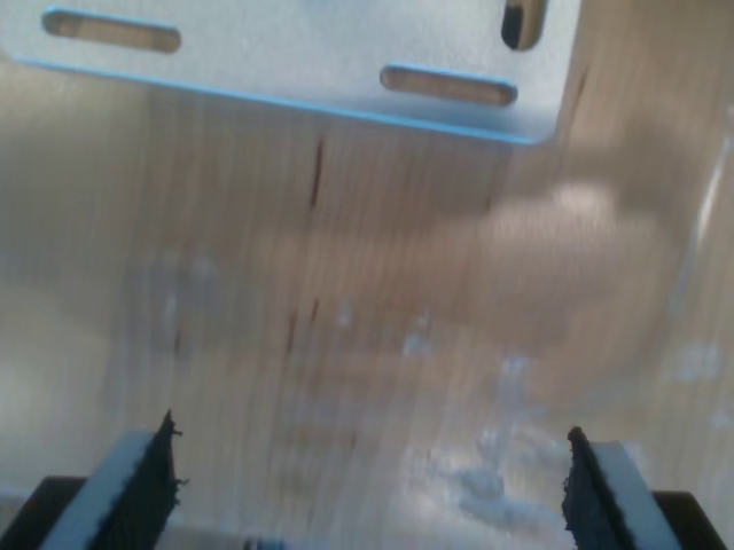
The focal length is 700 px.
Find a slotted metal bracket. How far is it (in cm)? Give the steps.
Pixel: (288, 59)
Endpoints: (75, 71), (567, 71)
Apparent size = 567 - 75 = 492 px
Physical size ≈ 11.2 cm
Depth = focal length * physical size / apparent size = 700 * 11.2 / 492 = 15.9 cm
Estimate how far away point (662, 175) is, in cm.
16.6
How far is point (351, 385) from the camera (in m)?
0.175
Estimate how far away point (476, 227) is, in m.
0.168
